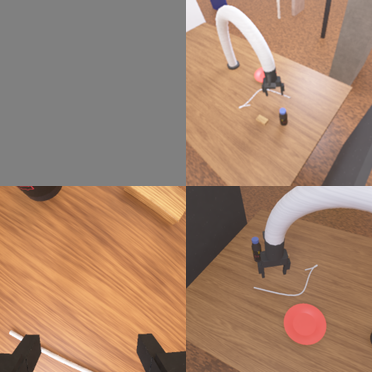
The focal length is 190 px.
Question: Estimate how far the block at x=158, y=193 lies from the spot at pixel x=56, y=347 in the physical scene. Give it in cm. A rough figure will do. Answer in JSON.
Answer: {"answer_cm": 19}

Question: In the actual world, the spot at pixel x=75, y=234 is how far from the spot at pixel x=80, y=368 (cm)? A rough figure will do. Answer in JSON.
Answer: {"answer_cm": 14}

Question: Along the optical axis, what's the offset from the block at x=158, y=193 to the spot at pixel x=56, y=347 (cm)? A rough figure will do. Answer in JSON.
Answer: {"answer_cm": 3}

Question: How far is the spot at pixel x=75, y=234 from me, looking through this camera (cm)? A rough figure will do. Answer in JSON.
Answer: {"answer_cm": 19}

